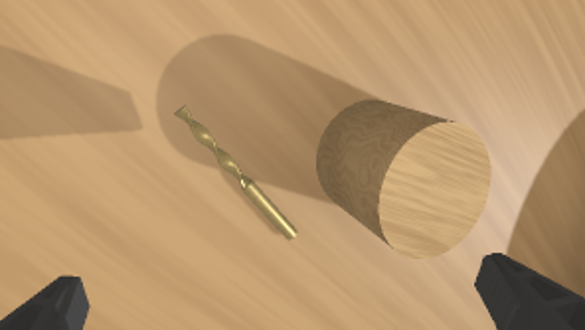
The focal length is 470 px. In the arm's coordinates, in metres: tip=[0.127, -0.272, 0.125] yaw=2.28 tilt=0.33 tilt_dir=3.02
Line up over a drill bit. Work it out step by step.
Drill bit: at (244, 180)
Going straight down, the gripper lands at: (235, 209)
Error right in the image ≈ 0.003 m
Error up in the image ≈ 0.012 m
Image right, in the arm's axes = (cos(yaw), sin(yaw)) = (cos(2.28), sin(2.28)) = (-0.651, 0.759)
Image up, in the arm's axes = (-sin(yaw), cos(yaw)) = (-0.759, -0.651)
Move = error right × image right + error up × image up = 0.003 × (-0.651, 0.759) + 0.012 × (-0.759, -0.651) = (-0.011, -0.006) m
Target = tip + move = (0.127, -0.272) + (-0.011, -0.006) = (0.116, -0.278) m
Length of the move = √((-0.011)² + (-0.006)²) = 0.013 m
Already lined up (within 0.02 m)? 0.013 < 0.02, so yes
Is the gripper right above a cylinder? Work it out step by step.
Cylinder: at (406, 174)
Going straight down, the gripper lands at: (235, 209)
Error right in the image ≈ 0.041 m
Error up in the image ≈ 0.022 m
Image right, in the arm's axes = (cos(yaw), sin(yaw)) = (cos(2.28), sin(2.28)) = (-0.651, 0.759)
Image up, in the arm's axes = (-sin(yaw), cos(yaw)) = (-0.759, -0.651)
Move = error right × image right + error up × image up = 0.041 × (-0.651, 0.759) + 0.022 × (-0.759, -0.651) = (-0.043, 0.017) m
Target = tip + move = (0.127, -0.272) + (-0.043, 0.017) = (0.084, -0.255) m
Length of the move = √((-0.043)² + 0.017²) = 0.046 m
Lined up (within 0.02 m)? 0.046 ≥ 0.02, so no
